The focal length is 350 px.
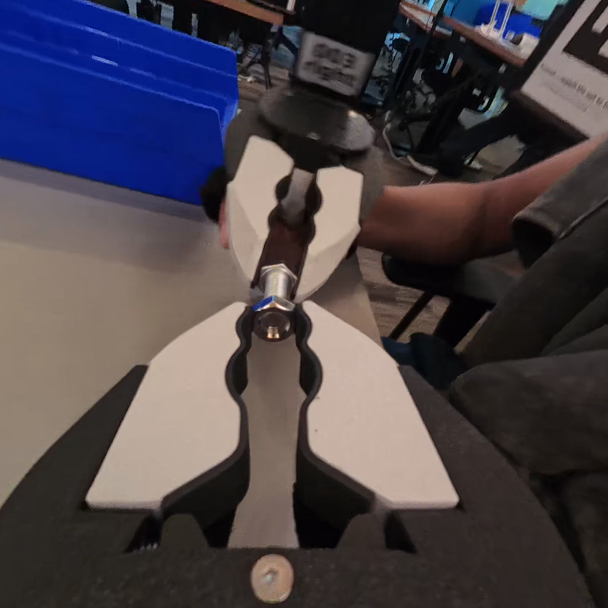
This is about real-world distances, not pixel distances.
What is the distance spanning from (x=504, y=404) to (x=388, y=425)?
0.755 ft

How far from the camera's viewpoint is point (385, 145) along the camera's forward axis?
3.137 meters

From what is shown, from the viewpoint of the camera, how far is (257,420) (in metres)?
0.233

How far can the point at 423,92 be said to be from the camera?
3583 mm

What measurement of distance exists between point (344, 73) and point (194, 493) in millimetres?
239

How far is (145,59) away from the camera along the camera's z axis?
452 mm

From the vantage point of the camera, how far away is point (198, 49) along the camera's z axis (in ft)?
1.488

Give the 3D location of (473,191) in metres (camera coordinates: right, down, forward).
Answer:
(0.200, -0.132, 0.458)

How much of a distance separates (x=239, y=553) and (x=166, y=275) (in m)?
0.282

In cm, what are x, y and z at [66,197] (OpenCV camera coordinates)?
(-22.8, -10.0, 32.6)

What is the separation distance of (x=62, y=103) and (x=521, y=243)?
44.8cm

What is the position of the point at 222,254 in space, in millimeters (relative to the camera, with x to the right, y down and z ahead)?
(-82, -46, 343)

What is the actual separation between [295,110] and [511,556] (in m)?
0.231

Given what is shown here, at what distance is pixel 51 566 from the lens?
0.047 metres

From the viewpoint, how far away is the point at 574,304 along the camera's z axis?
321 millimetres

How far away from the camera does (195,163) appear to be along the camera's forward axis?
348 mm

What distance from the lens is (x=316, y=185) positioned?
0.197 meters

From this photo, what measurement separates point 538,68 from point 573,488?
2.414ft
